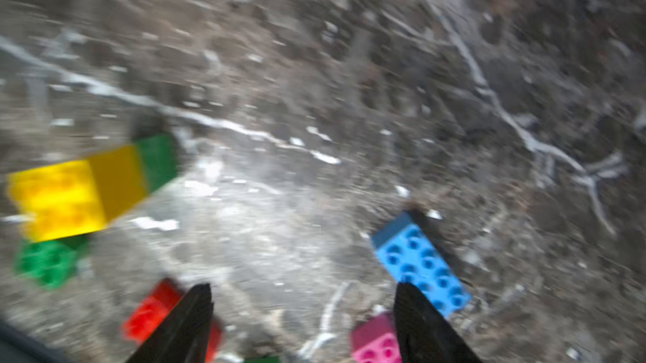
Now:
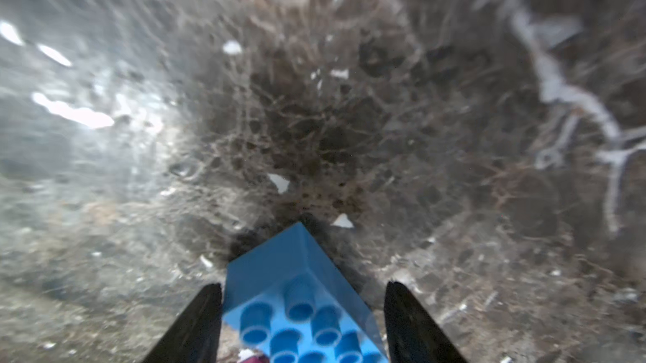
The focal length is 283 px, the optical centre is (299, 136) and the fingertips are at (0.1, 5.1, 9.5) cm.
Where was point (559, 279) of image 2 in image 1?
[587, 271]
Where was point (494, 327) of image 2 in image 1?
[550, 311]
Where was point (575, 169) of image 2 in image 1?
[564, 188]
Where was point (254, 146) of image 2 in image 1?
[392, 172]
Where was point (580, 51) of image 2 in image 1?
[540, 127]
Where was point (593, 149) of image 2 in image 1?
[570, 176]
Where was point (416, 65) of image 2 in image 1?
[461, 136]
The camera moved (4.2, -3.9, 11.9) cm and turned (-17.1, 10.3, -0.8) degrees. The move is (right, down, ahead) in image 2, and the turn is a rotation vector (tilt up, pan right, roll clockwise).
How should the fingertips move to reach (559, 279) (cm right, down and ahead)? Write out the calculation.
In image 1: (587, 271)
Lens distortion: small
With the camera's turn undone = (587, 271) rotated by (17.1, -10.3, 0.8) degrees = (480, 169)
Parallax in y = 169 - 279 = -110 px
Pixels from centre = 169 - 136 = 33 px
Depth = (focal length * move down - pixels from centre * move ahead) / parallax = (283 * (-3.9) - 33 * 11.9) / (-110) = (-1103.7 - 392.7) / (-110) = -1496.4 / (-110) = 13.6 cm
Right of the camera ≈ 12.6 cm
Down from the camera ≈ 6.4 cm
Offset = (right, down, depth) - fingertips = (12.6, 6.4, 13.6) - (0.1, 5.1, 9.5) = (12.5, 1.3, 4.1) cm
Between the fingers? no
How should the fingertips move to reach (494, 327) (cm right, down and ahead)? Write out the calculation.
In image 1: (550, 311)
Lens distortion: small
With the camera's turn undone = (550, 311) rotated by (17.1, -10.3, 0.8) degrees = (448, 199)
Parallax in y = 199 - 327 = -128 px
Pixels from centre = 199 - 136 = 63 px
Depth = (focal length * move down - pixels from centre * move ahead) / parallax = (283 * (-3.9) - 63 * 11.9) / (-128) = (-1103.7 - 749.7) / (-128) = -1853.4 / (-128) = 14.5 cm
Right of the camera ≈ 10.0 cm
Down from the camera ≈ 9.1 cm
Offset = (right, down, depth) - fingertips = (10.0, 9.1, 14.5) - (0.1, 5.1, 9.5) = (9.9, 4.0, 5.0) cm
Between the fingers? no
